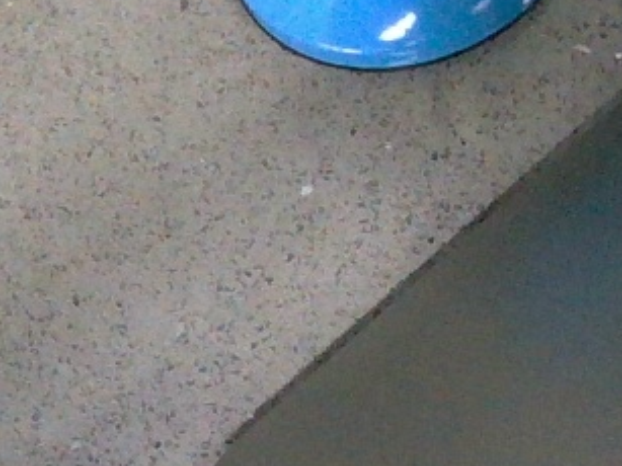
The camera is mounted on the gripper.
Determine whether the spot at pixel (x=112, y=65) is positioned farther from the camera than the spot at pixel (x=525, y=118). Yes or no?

Yes.

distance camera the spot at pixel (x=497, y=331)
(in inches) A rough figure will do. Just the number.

10

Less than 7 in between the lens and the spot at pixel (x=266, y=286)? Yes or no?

No.

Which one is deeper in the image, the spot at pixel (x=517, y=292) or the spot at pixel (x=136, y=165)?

spot at pixel (x=136, y=165)

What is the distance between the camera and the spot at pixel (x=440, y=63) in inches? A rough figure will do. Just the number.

12

